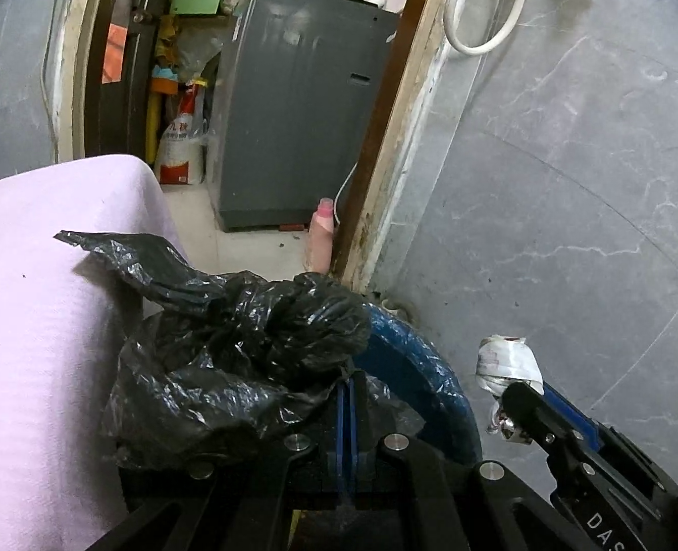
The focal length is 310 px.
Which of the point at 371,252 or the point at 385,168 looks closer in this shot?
the point at 385,168

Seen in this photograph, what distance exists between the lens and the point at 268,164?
3.081 feet

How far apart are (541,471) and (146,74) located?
1737mm

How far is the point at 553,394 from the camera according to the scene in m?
0.129

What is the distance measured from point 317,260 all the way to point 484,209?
509 mm

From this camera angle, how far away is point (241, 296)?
0.109 metres

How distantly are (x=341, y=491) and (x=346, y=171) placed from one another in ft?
3.552

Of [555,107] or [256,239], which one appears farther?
[256,239]

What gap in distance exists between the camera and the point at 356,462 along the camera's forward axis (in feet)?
0.227

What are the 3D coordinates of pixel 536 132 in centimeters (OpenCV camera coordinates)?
(36.7, -27.7, 45.0)

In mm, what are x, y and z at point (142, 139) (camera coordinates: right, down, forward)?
(-842, -609, 1049)

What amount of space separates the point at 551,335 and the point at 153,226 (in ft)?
1.932

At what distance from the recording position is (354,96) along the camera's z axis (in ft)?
2.931

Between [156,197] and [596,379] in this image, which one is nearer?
[156,197]

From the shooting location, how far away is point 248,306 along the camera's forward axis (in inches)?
4.16

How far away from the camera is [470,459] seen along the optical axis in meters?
0.189

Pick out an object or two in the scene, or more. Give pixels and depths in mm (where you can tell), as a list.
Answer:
- crumpled black plastic bag (239, 345): 101 mm
- pink cloth (27, 315)
- grey wall (592, 189): 363 mm
- blue-lined trash bin (421, 365): 260 mm

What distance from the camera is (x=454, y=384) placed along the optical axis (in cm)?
23.9
